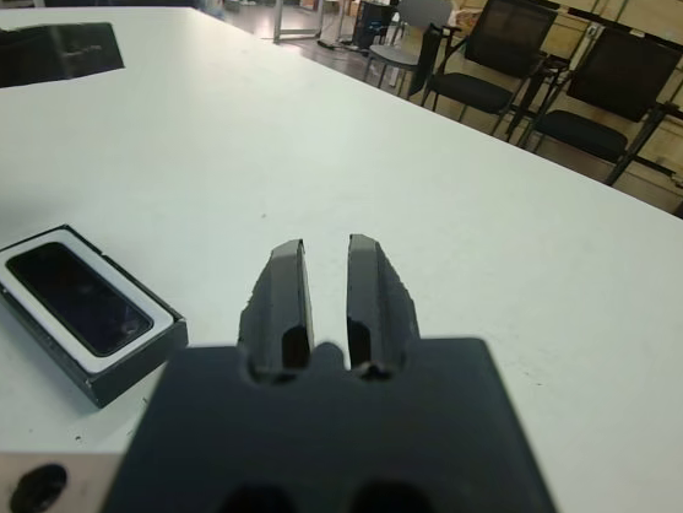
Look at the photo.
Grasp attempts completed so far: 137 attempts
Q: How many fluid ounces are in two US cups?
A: 16 fluid ounces
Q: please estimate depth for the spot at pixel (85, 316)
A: ~17.3 centimetres
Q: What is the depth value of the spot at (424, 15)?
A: ~233.8 centimetres
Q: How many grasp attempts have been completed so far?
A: 137 grasp attempts have been completed so far.
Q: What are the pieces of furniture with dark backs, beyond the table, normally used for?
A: Sitting on
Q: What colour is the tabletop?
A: The tabletop is white.
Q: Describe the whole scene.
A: A dark two-fingered gripper reaches over a large white table. On the left is a small open box with what looks like a phone in it, and a dark object lies farther back. Several chairs stand on the floor beyond the table.
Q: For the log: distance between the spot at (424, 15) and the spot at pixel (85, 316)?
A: ~274.8 centimetres
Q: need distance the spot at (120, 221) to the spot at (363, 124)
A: ~35.8 centimetres
